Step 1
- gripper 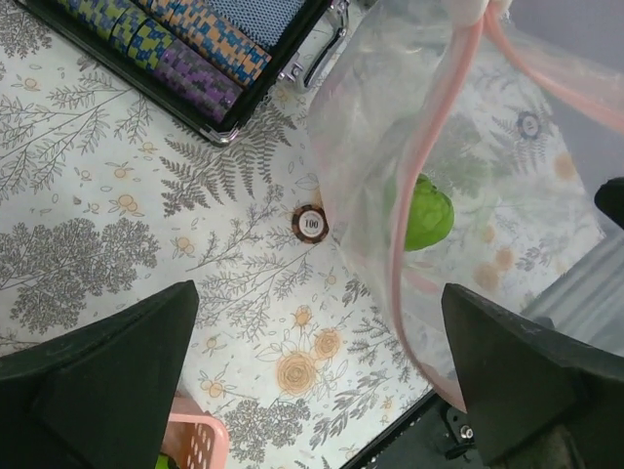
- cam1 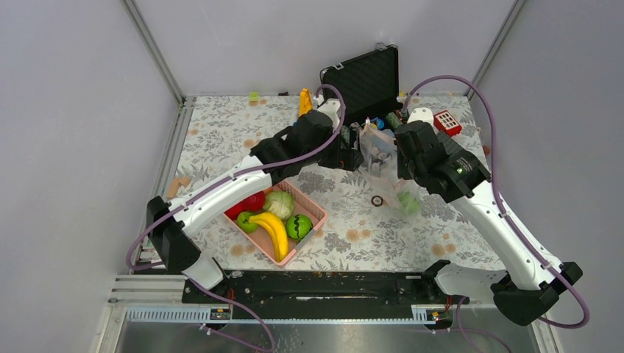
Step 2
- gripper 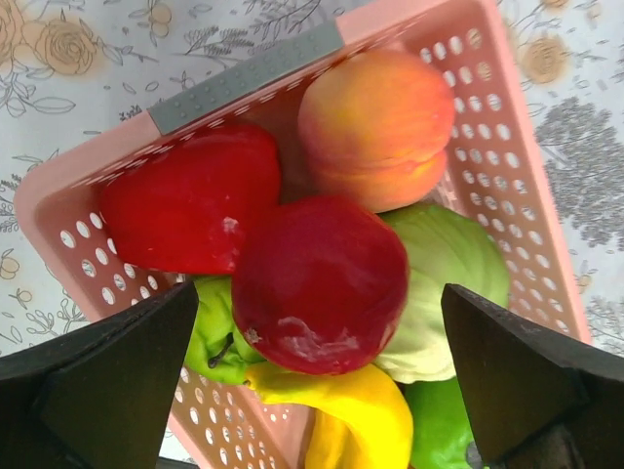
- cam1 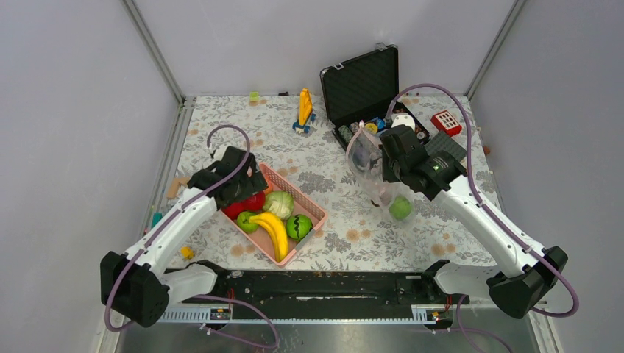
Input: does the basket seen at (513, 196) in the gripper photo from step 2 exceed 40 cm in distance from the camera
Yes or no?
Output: no
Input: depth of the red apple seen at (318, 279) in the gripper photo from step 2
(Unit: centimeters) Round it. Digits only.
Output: 14
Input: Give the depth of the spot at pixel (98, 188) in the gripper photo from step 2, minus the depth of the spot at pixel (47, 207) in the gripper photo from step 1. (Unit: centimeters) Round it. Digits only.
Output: -14
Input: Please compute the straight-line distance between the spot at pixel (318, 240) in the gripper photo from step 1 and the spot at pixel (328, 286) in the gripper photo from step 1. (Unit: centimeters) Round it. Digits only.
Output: 5
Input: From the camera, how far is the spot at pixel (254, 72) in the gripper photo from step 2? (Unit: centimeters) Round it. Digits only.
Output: 16
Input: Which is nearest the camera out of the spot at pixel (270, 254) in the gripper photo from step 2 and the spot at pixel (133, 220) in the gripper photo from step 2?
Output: spot at pixel (270, 254) in the gripper photo from step 2
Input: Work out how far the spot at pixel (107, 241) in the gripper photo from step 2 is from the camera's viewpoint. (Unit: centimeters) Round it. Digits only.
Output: 20
